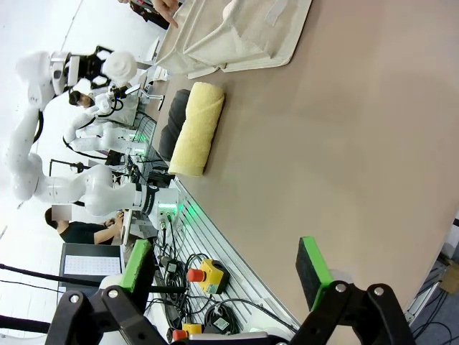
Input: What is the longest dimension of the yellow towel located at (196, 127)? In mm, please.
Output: around 208mm
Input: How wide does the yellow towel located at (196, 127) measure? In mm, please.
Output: around 71mm
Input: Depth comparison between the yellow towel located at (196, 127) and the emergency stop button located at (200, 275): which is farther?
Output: the emergency stop button
